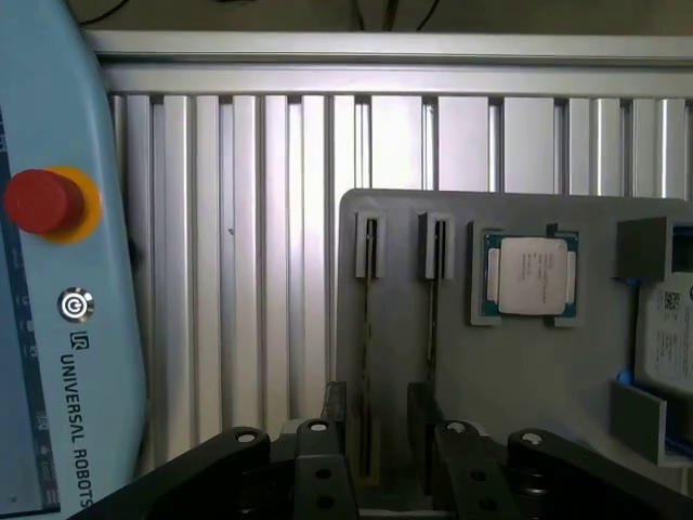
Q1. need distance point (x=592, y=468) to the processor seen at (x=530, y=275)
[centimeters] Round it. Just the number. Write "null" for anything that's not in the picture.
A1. 16

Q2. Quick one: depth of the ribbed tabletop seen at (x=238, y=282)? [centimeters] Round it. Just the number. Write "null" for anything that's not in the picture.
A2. 25

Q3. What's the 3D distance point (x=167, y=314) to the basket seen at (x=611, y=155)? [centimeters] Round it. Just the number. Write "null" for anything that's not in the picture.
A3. null

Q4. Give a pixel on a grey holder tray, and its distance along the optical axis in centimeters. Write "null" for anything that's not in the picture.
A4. (x=520, y=368), 25 cm

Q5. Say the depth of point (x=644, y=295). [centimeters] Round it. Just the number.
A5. 24

